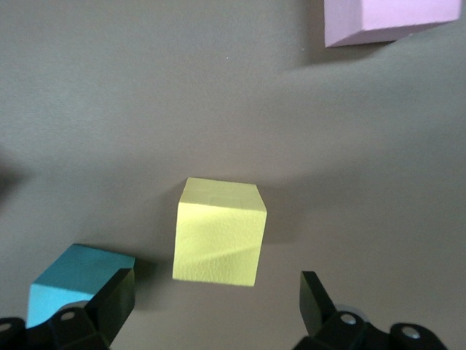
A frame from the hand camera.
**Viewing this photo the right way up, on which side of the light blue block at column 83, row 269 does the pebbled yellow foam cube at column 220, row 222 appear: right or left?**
Right

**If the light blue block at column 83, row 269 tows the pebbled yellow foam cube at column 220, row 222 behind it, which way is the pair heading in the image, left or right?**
Left

